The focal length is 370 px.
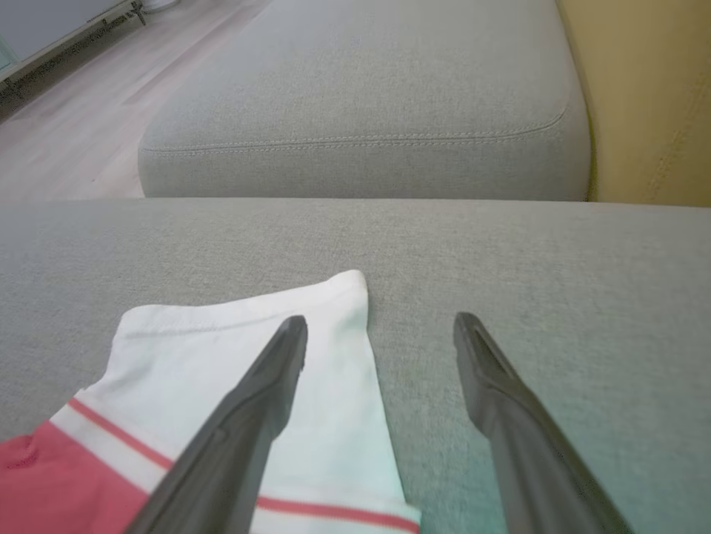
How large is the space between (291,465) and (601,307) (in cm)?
14.9

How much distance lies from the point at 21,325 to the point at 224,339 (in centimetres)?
14.8

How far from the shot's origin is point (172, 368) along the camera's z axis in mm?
175

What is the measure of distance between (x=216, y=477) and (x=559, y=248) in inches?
7.56

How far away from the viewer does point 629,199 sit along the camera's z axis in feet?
1.064

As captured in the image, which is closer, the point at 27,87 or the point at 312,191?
the point at 312,191

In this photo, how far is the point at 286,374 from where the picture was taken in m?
0.087

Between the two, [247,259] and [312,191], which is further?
[312,191]

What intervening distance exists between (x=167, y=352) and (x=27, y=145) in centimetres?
191.3

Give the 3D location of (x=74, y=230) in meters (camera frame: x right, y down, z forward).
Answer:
(-0.224, -0.029, 0.299)

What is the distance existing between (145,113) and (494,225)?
165.5cm

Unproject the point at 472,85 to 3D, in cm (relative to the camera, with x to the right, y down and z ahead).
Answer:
(11.9, -18.4, 37.7)

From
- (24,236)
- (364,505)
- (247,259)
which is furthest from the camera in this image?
(24,236)

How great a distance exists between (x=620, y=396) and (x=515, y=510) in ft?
0.322

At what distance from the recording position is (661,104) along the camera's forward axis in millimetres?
272

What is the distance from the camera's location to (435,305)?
174 mm

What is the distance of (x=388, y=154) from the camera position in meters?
0.380

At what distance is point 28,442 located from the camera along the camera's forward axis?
15.5 cm

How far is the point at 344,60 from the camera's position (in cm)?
44.6

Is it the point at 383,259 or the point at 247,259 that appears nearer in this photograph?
the point at 383,259

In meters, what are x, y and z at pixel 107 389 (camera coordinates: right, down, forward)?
(-0.119, 0.058, 0.174)

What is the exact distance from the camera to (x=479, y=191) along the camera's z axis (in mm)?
369

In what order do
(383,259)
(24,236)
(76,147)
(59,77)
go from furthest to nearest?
(59,77)
(76,147)
(24,236)
(383,259)
